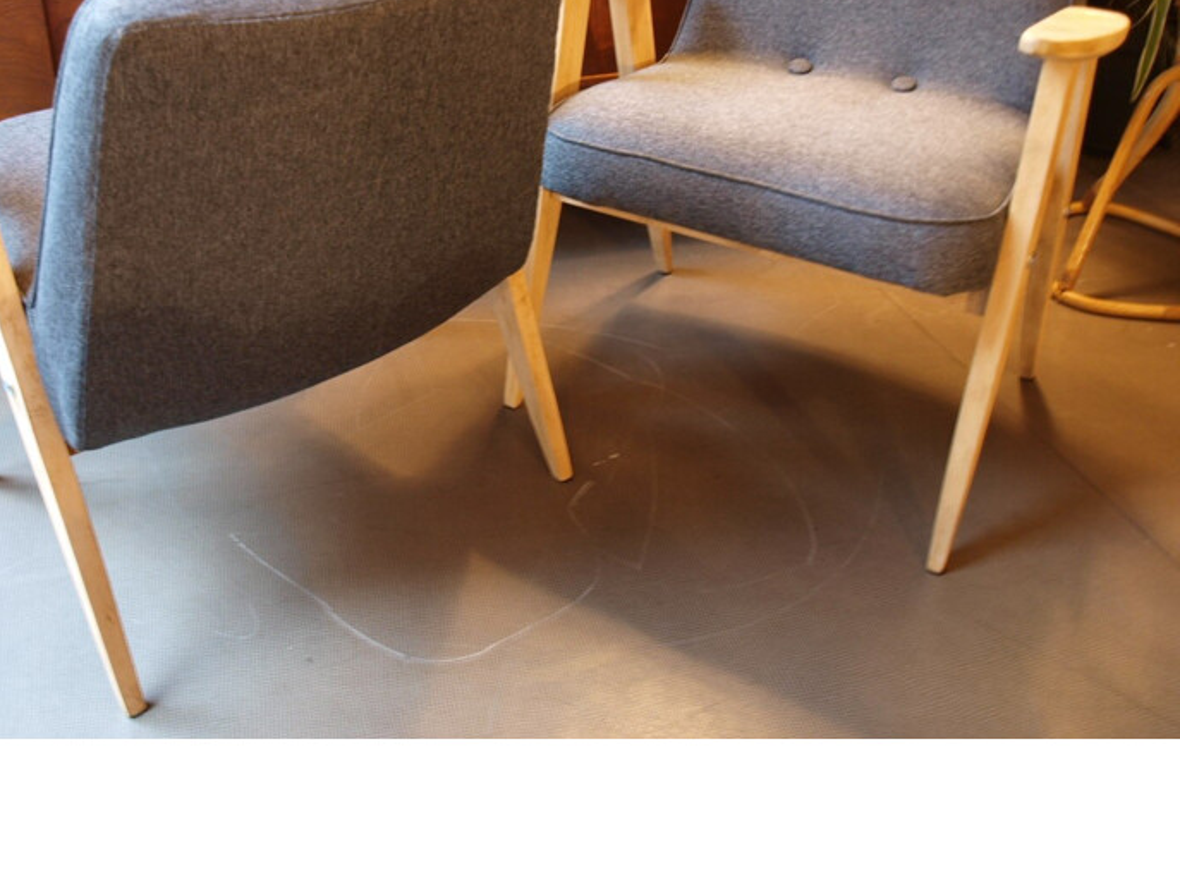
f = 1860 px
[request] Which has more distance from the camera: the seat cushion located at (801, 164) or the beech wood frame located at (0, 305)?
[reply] The seat cushion.
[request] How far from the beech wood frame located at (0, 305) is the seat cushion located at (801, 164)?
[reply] 0.85 m.
